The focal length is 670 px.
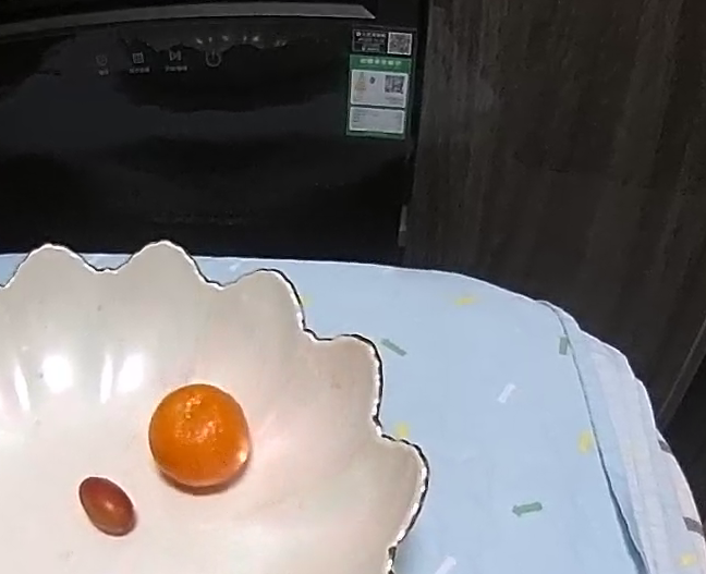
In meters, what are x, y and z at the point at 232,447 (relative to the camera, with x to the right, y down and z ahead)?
(-0.051, 0.068, 0.274)

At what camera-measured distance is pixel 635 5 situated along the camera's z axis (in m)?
0.437

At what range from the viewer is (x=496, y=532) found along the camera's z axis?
0.909ft

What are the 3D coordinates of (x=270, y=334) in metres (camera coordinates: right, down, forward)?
(-0.037, 0.022, 0.303)

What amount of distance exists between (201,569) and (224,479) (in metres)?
0.043

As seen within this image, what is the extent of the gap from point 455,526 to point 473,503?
16 millimetres

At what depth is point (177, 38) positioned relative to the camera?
45.4 cm

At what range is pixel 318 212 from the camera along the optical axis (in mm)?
547

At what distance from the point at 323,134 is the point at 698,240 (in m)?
0.347

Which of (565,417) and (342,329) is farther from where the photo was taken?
(342,329)

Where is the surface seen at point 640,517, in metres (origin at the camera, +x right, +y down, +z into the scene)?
(0.140, 0.102, 0.284)

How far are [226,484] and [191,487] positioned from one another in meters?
0.016

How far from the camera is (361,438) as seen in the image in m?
0.256

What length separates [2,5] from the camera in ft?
1.385

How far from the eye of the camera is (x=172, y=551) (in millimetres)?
253

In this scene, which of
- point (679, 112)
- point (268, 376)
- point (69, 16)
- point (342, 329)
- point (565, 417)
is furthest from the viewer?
point (679, 112)

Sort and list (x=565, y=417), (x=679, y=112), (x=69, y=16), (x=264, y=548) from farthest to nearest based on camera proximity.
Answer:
(x=679, y=112) → (x=69, y=16) → (x=565, y=417) → (x=264, y=548)

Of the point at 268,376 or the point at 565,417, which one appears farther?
the point at 565,417

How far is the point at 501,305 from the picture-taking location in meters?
0.401

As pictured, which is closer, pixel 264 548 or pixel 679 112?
pixel 264 548

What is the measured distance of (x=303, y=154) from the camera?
516mm

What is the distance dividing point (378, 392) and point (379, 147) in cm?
29.4

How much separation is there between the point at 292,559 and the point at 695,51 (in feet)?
1.535
